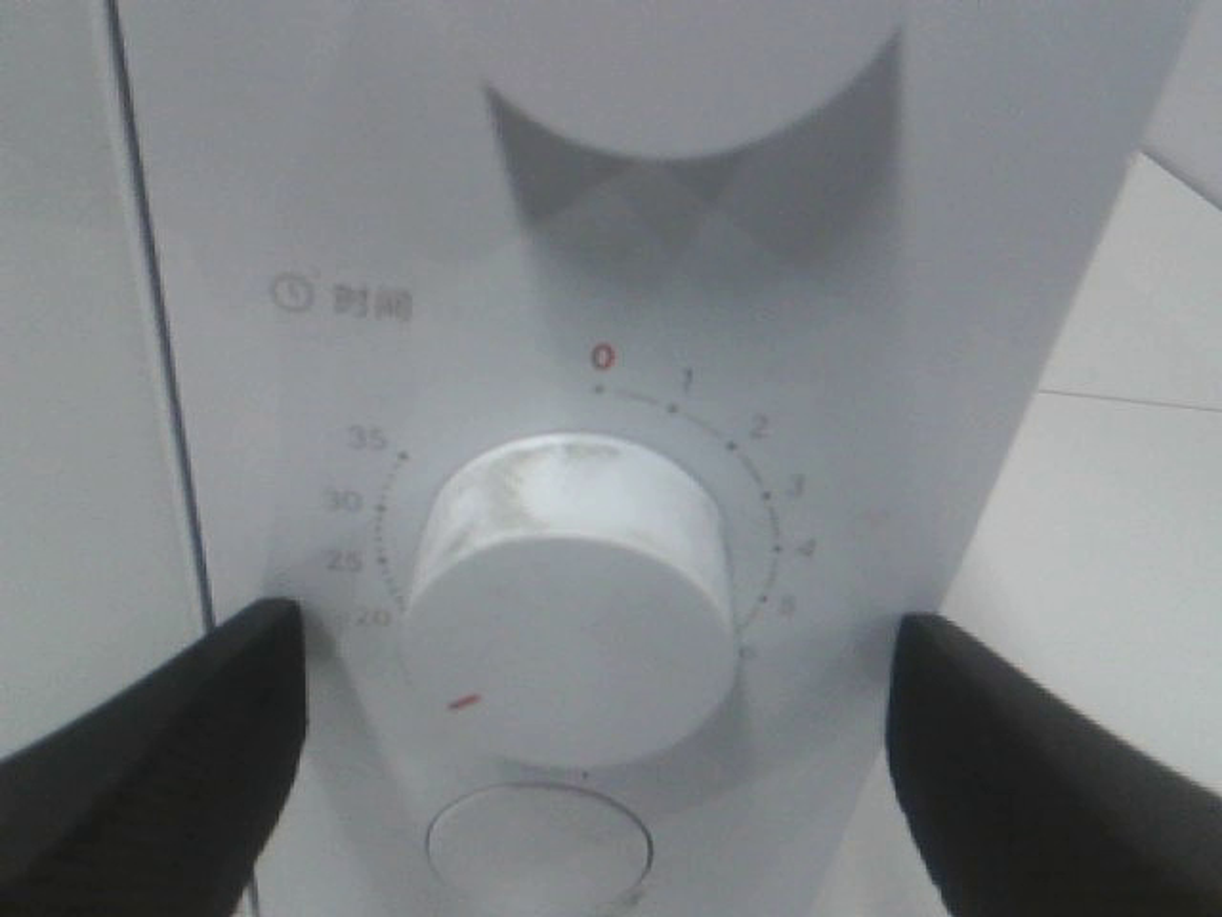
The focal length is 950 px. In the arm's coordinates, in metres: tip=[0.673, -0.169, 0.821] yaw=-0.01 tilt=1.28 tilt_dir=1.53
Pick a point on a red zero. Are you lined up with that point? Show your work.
Red zero: at (602, 356)
Where the gripper would land, going straight down: (614, 672)
Gap right in the picture ≈ -0.007 m
Gap up in the picture ≈ 0.006 m
Picture right, in the arm's axes = (cos(yaw), sin(yaw)) = (cos(-0.01), sin(-0.01)) = (1.000, -0.010)
Picture up, in the arm's axes = (-sin(yaw), cos(yaw)) = (0.010, 1.000)
Move = gap right × picture right + gap up × picture up = -0.007 × (1.000, -0.010) + 0.006 × (0.010, 1.000) = (-0.007, 0.006) m
Target = tip + move = (0.673, -0.169) + (-0.007, 0.006) = (0.666, -0.163) m
Distance to move = √((-0.007)² + 0.006²) = 0.009 m
Lined up (within 0.02 m)? 0.009 < 0.02, so yes
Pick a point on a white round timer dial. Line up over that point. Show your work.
White round timer dial: at (569, 614)
Where the gripper would land, going straight down: (614, 672)
Gap right in the picture ≈ -0.008 m
Gap up in the picture ≈ -0.010 m (measured in the arm's xy plane; from this camera angle, the point appears above the landing spot)
Picture right, in the arm's axes = (cos(yaw), sin(yaw)) = (cos(-0.01), sin(-0.01)) = (1.000, -0.010)
Picture up, in the arm's axes = (-sin(yaw), cos(yaw)) = (0.010, 1.000)
Move = gap right × picture right + gap up × picture up = -0.008 × (1.000, -0.010) + (-0.010) × (0.010, 1.000) = (-0.008, -0.010) m
Target = tip + move = (0.673, -0.169) + (-0.008, -0.010) = (0.665, -0.179) m
Distance to move = √((-0.008)² + (-0.010)²) = 0.013 m
Already lined up (within 0.02 m)? 0.013 < 0.02, so yes
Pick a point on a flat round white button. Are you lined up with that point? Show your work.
Flat round white button: at (537, 841)
Where the gripper would land, going straight down: (614, 672)
Gap right in the picture ≈ -0.006 m
Gap up in the picture ≈ 0.000 m
Picture right, in the arm's axes = (cos(yaw), sin(yaw)) = (cos(-0.01), sin(-0.01)) = (1.000, -0.010)
Picture up, in the arm's axes = (-sin(yaw), cos(yaw)) = (0.010, 1.000)
Move = gap right × picture right + gap up × picture up = -0.006 × (1.000, -0.010) + 0.000 × (0.010, 1.000) = (-0.006, 0.000) m
Target = tip + move = (0.673, -0.169) + (-0.006, 0.000) = (0.667, -0.169) m
Distance to move = √((-0.006)² + 0.000²) = 0.006 m
Lined up (within 0.02 m)? 0.006 < 0.02, so yes
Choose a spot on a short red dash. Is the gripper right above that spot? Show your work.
Short red dash: at (459, 702)
Where the gripper would land, going straight down: (614, 672)
Gap right in the picture ≈ -0.019 m
Gap up in the picture ≈ -0.011 m
Picture right, in the arm's axes = (cos(yaw), sin(yaw)) = (cos(-0.01), sin(-0.01)) = (1.000, -0.010)
Picture up, in the arm's axes = (-sin(yaw), cos(yaw)) = (0.010, 1.000)
Move = gap right × picture right + gap up × picture up = -0.019 × (1.000, -0.010) + (-0.011) × (0.010, 1.000) = (-0.019, -0.011) m
Target = tip + move = (0.673, -0.169) + (-0.019, -0.011) = (0.654, -0.180) m
Distance to move = √((-0.019)² + (-0.011)²) = 0.022 m
Lined up (within 0.02 m)? 0.022 ≥ 0.02, so no
